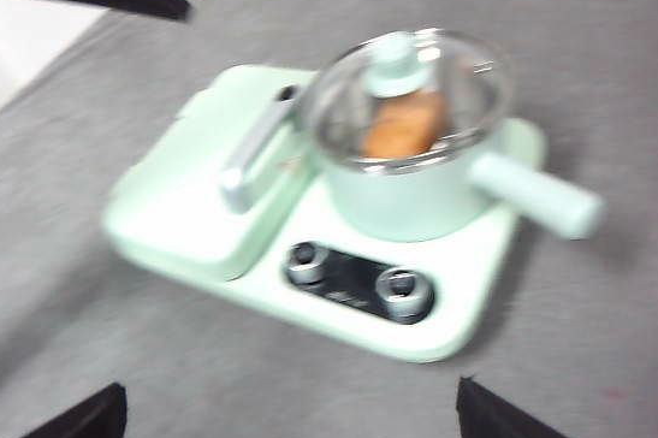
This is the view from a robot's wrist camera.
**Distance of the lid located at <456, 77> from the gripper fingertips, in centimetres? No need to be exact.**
Something like 36 centimetres.

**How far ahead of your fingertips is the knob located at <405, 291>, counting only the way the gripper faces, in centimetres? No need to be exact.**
Around 26 centimetres forward.

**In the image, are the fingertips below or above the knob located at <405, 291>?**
In the image, the fingertips are below the knob located at <405, 291>.

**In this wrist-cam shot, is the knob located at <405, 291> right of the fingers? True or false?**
true

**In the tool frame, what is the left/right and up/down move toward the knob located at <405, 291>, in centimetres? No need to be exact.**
Shift 8 centimetres right and 9 centimetres down.

